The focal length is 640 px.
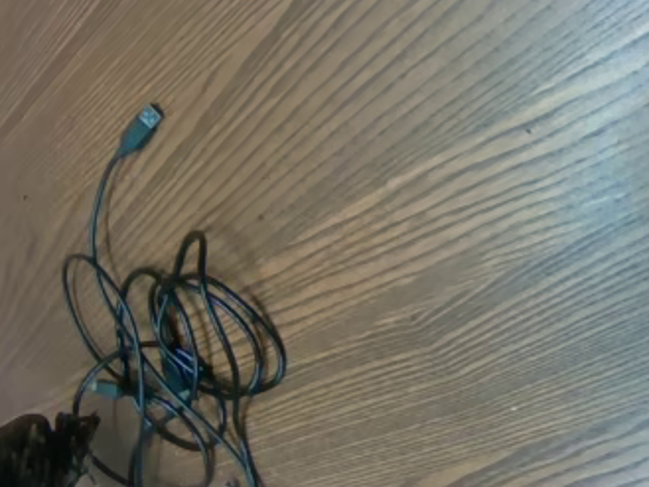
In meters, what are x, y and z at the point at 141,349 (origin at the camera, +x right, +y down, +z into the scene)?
(-0.138, 0.081, 0.510)

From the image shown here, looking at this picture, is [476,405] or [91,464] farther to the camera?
[91,464]

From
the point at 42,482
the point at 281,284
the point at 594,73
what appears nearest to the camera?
the point at 42,482

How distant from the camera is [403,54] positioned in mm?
332

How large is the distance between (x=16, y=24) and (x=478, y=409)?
1.466 ft

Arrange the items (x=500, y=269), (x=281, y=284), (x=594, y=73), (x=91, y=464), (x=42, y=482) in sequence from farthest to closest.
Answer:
1. (x=91, y=464)
2. (x=281, y=284)
3. (x=500, y=269)
4. (x=594, y=73)
5. (x=42, y=482)

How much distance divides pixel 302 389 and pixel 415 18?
0.244 m

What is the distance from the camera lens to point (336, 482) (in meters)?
0.430

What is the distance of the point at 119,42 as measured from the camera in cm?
45.4

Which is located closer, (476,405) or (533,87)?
(533,87)

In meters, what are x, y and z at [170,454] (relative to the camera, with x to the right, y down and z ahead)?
(-0.119, 0.166, 0.525)

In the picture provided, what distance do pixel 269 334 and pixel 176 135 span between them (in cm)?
14.8

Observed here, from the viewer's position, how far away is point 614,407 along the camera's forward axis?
0.309 meters

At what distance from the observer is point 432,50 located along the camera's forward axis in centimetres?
32.1

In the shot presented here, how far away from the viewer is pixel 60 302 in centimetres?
56.5

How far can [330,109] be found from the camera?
366mm

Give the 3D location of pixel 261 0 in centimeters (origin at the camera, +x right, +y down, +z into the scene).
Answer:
(-3.6, -14.3, 37.6)

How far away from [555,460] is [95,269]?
1.211 ft

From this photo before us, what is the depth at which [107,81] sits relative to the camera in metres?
0.470

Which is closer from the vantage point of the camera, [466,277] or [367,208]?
[466,277]

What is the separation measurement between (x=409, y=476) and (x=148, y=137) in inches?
11.22

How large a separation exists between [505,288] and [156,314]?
0.270 meters

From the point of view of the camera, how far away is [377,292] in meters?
0.376
